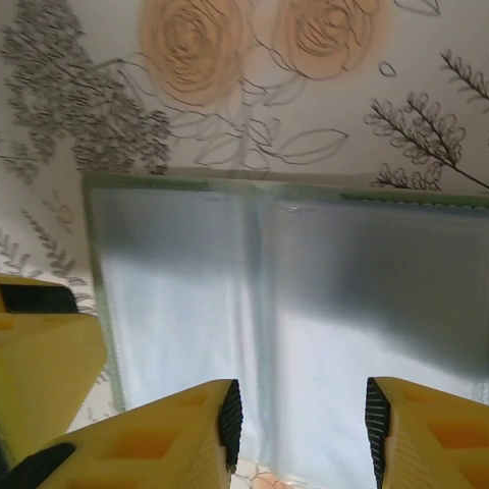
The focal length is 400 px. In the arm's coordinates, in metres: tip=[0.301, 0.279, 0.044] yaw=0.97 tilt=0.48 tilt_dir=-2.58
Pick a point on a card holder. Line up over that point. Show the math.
Card holder: at (378, 296)
Going straight down, the gripper lands at: (339, 347)
Gap right in the image ≈ 0.011 m
Gap up in the image ≈ 0.017 m
Image right, in the arm's axes = (cos(yaw), sin(yaw)) = (cos(0.97), sin(0.97)) = (0.565, 0.825)
Image up, in the arm's axes = (-sin(yaw), cos(yaw)) = (-0.825, 0.565)
Move = gap right · image right + gap up · image up = 0.011 · (0.565, 0.825) + 0.017 · (-0.825, 0.565) = (-0.008, 0.019) m
Target = tip + move = (0.301, 0.279) + (-0.008, 0.019) = (0.293, 0.298) m
Length of the move = √((-0.008)² + 0.019²) = 0.021 m
Lined up to begin with (within 0.02 m)? 0.021 ≥ 0.02, so no
